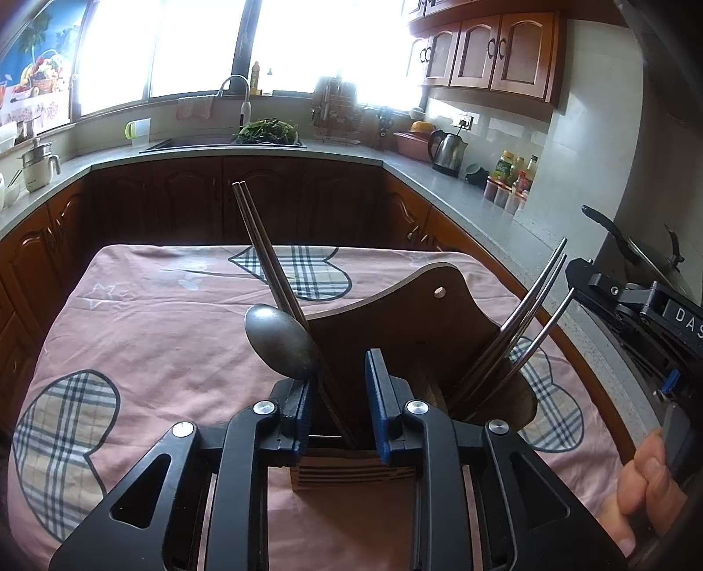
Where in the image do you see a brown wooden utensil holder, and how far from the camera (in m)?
(408,324), 0.146 m

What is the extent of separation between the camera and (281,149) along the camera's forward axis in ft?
3.339

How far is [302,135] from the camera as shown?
140.3 cm

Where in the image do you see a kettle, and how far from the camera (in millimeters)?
[447,151], 1172 millimeters

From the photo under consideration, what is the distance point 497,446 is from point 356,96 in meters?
1.632

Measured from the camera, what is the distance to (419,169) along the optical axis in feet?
3.779

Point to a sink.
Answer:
(197, 141)

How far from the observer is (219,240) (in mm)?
1211

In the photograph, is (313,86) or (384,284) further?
(313,86)

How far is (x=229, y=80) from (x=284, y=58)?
428 millimetres

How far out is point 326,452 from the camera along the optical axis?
112mm

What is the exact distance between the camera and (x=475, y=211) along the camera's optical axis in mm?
738

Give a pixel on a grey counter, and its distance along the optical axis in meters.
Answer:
(505, 207), 0.877 meters

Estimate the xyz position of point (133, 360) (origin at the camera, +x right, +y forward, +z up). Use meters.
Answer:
(-0.228, 0.231, -0.081)

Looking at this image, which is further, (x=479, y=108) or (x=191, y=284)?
(x=479, y=108)

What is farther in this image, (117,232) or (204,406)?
(117,232)

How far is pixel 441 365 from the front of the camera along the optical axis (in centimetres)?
16.4

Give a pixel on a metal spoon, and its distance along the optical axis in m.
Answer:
(280,342), 0.096 m

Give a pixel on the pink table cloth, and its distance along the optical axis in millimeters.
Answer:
(175, 333), 277 millimeters

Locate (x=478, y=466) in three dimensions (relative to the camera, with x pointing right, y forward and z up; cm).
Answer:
(4.3, 6.2, -5.4)

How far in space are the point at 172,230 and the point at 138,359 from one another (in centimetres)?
110.6

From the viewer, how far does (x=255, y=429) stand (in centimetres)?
6.9

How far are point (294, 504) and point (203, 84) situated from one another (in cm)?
203.0
